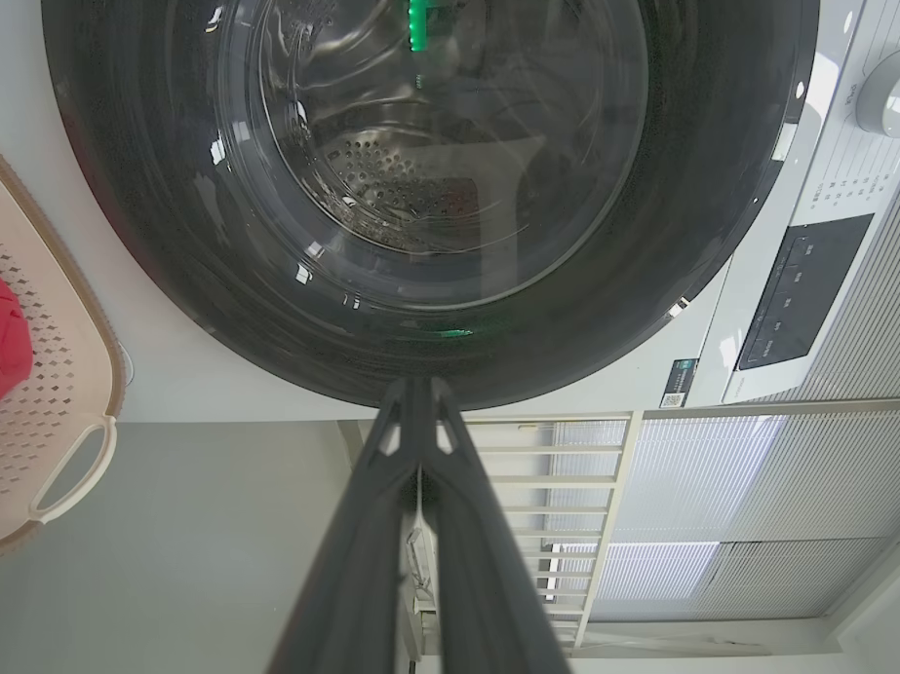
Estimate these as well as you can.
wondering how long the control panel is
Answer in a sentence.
That's around 151 millimetres.
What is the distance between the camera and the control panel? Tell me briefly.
Roughly 421 millimetres from the viewpoint.
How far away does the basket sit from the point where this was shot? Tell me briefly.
Depth: 458 millimetres.
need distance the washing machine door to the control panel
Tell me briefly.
Roughly 343 millimetres.
